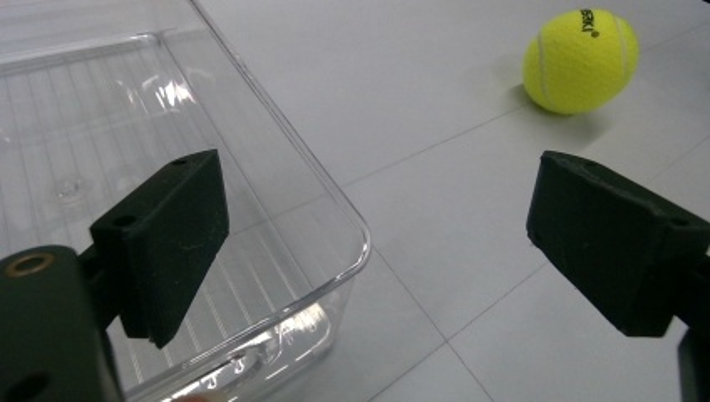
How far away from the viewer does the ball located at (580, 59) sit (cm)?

21.9

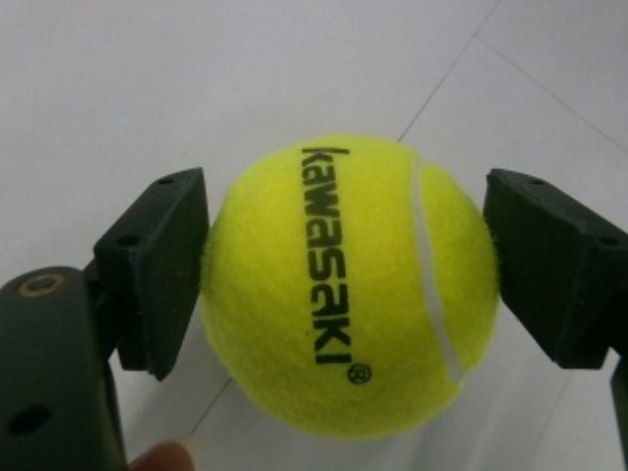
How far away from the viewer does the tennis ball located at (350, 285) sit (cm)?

6.3

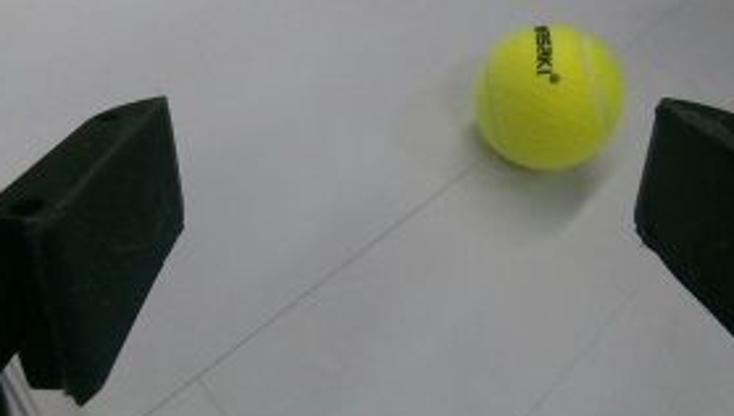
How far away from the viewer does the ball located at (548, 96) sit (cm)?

23.3

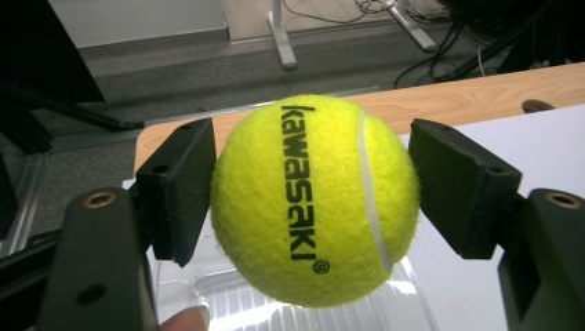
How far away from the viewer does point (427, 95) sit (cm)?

44.2

